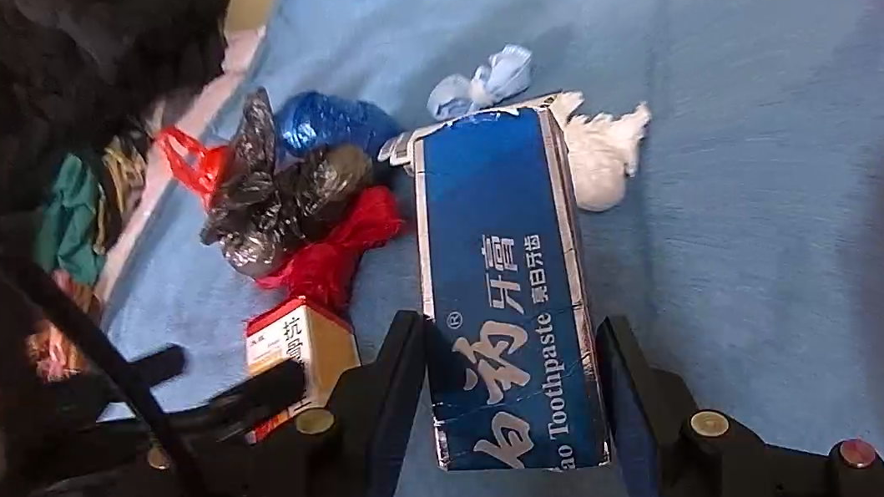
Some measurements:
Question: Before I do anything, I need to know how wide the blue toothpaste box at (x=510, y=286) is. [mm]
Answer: 40 millimetres

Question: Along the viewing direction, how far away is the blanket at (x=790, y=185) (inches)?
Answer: 9.3 inches

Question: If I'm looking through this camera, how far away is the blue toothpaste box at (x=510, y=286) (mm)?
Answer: 118 millimetres

